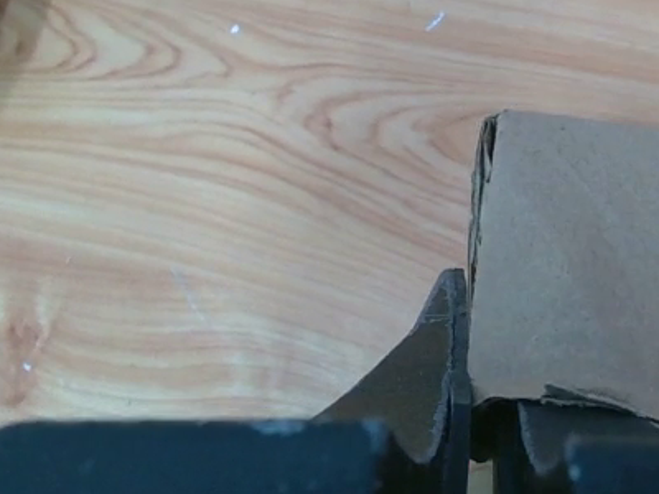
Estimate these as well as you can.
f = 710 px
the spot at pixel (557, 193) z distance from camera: 9.6 centimetres
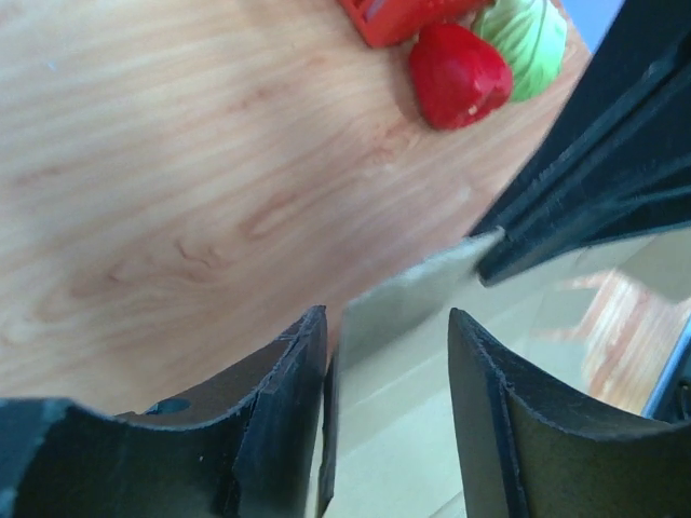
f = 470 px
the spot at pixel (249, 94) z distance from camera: 34.6 centimetres
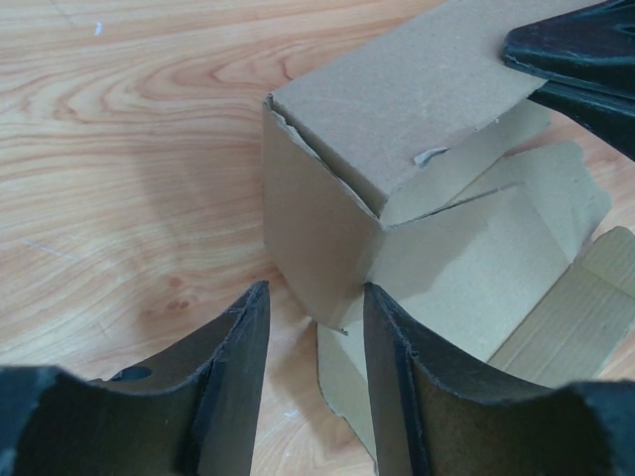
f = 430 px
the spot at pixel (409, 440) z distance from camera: 7.3 centimetres
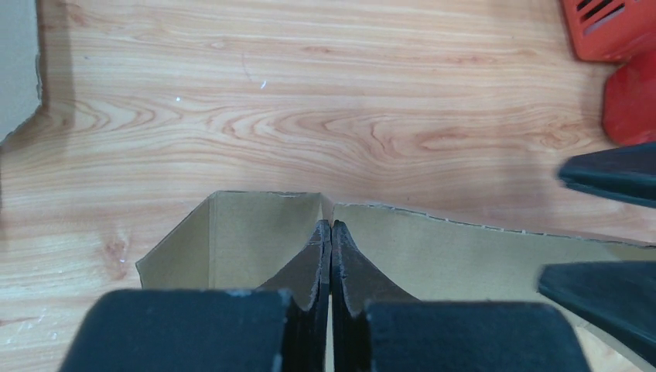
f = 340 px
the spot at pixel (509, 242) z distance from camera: 25.2 centimetres
